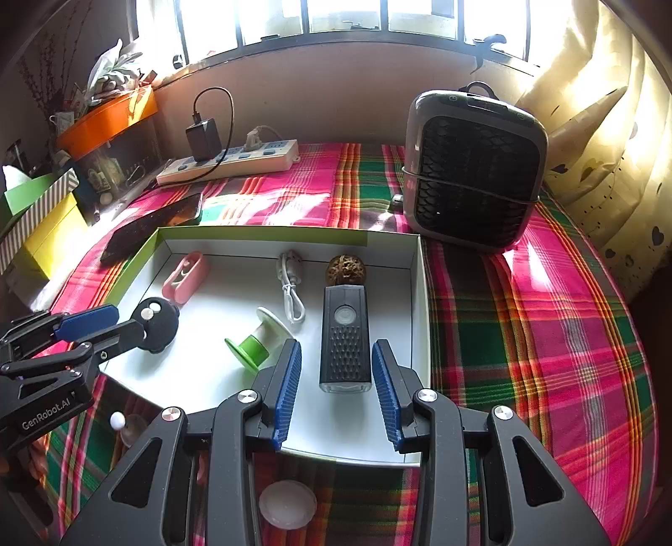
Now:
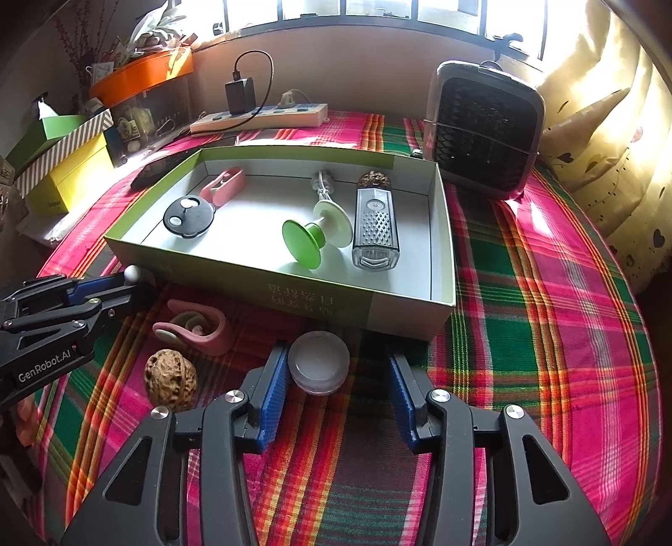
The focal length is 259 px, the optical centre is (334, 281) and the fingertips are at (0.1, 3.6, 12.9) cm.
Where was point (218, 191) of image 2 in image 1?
[179, 286]
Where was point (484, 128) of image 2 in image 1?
[475, 177]
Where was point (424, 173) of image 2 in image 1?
[405, 248]
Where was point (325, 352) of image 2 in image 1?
[292, 501]
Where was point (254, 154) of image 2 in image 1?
[215, 234]
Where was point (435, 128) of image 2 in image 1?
[417, 182]
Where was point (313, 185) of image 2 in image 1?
[278, 274]
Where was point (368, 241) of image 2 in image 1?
[335, 375]
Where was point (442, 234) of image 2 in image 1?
[422, 336]
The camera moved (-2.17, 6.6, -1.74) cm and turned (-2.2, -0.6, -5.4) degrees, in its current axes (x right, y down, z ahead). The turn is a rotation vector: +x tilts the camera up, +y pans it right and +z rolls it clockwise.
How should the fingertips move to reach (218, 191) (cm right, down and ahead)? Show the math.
Match in image 1: (179, 286)
Lens distortion: too large to triangulate
Depth by eye ≈ 20.0 cm
Right of the camera ≈ -10.1 cm
Down from the camera ≈ -7.9 cm
Offset = (right, down, depth) - fingertips = (-10.1, -7.9, 20.0) - (0.1, 3.6, 12.9) = (-10.2, -11.5, 7.1) cm
Between the fingers? no
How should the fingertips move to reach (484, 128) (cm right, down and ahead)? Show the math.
Match in image 1: (475, 177)
Lens distortion: too large to triangulate
Depth by eye ≈ 17.4 cm
Right of the camera ≈ 13.5 cm
Down from the camera ≈ -13.8 cm
Offset = (right, down, depth) - fingertips = (13.5, -13.8, 17.4) - (0.1, 3.6, 12.9) = (13.4, -17.4, 4.5) cm
Between the fingers? no
